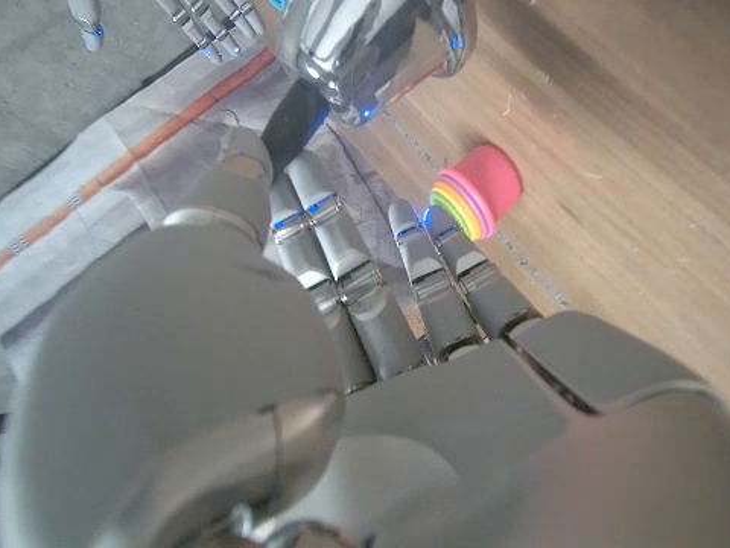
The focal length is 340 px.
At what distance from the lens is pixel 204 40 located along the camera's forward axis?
0.42 meters

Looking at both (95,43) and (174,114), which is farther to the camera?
(174,114)

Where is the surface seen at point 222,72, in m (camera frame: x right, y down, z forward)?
(-0.327, -0.433, 0.847)

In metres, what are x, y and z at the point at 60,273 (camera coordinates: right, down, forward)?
(-0.647, 0.000, 0.805)

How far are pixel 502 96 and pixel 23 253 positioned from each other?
103.6 cm

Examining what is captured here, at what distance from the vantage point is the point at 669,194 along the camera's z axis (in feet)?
0.53

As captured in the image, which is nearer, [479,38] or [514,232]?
[479,38]

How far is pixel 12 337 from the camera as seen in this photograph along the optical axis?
795 mm

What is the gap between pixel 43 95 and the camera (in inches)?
31.48

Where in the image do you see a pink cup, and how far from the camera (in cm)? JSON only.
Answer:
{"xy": [482, 192], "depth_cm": 25.7}

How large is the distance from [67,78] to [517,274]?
981 millimetres

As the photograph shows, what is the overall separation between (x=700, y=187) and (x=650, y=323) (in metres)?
0.14

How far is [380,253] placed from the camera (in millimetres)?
691

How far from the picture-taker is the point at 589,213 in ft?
0.73

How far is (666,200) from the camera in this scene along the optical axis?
0.16 metres

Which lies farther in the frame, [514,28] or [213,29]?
[213,29]

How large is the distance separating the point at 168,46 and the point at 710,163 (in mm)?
1042

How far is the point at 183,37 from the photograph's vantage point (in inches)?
33.99

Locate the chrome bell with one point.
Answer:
(370, 44)
